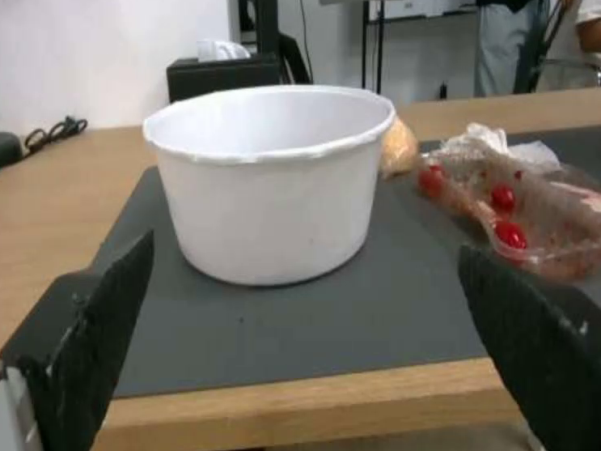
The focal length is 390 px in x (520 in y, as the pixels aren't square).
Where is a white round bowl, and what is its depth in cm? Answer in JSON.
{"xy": [267, 168], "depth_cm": 27.2}
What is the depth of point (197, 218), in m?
0.312
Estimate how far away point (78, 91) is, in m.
0.794
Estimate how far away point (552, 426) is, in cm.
8.7
